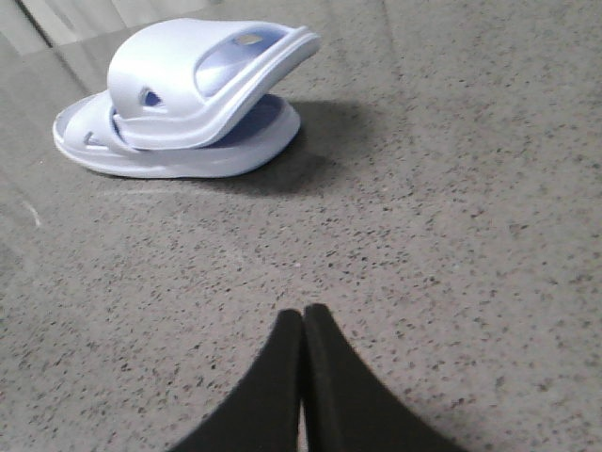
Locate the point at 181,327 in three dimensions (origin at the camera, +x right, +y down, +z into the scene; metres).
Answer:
(-0.064, 0.057, 0.239)

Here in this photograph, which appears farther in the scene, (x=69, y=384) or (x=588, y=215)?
(x=69, y=384)

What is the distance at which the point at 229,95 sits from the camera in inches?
8.77

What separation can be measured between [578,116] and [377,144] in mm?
108

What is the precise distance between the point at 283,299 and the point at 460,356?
0.286 ft

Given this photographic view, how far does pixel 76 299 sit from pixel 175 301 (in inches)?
3.10

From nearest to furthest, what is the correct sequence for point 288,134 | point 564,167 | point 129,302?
point 564,167 → point 129,302 → point 288,134

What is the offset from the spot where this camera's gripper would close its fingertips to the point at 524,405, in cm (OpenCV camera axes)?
(7.3, 3.2, 3.9)

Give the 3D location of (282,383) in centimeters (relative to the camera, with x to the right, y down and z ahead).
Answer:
(-0.4, 2.9, 7.9)

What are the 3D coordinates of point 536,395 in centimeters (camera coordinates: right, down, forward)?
(7.8, 6.0, 15.7)

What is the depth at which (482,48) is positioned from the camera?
12.72 inches

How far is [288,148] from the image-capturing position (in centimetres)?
32.5

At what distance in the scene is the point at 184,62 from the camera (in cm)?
24.6

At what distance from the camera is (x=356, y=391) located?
0.250 ft

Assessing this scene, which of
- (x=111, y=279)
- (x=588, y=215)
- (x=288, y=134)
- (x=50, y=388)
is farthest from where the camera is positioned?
(x=288, y=134)

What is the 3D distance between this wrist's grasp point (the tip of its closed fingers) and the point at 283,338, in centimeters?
2.3

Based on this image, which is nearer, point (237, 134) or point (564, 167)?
point (564, 167)

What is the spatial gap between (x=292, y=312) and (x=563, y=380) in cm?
10.6

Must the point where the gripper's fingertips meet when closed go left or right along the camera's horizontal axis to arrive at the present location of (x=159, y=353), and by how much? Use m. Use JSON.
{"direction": "left", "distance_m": 0.073}

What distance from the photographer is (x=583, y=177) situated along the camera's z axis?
213mm

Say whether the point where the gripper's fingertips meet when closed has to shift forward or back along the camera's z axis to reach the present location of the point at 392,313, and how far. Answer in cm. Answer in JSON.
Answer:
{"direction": "forward", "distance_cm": 8.2}

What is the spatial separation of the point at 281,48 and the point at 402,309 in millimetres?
137

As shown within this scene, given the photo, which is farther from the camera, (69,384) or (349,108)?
(349,108)

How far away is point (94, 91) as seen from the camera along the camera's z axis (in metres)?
0.59

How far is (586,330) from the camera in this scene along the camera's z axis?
0.17 meters

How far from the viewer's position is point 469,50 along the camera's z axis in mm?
327

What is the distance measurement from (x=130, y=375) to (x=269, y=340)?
0.16 m
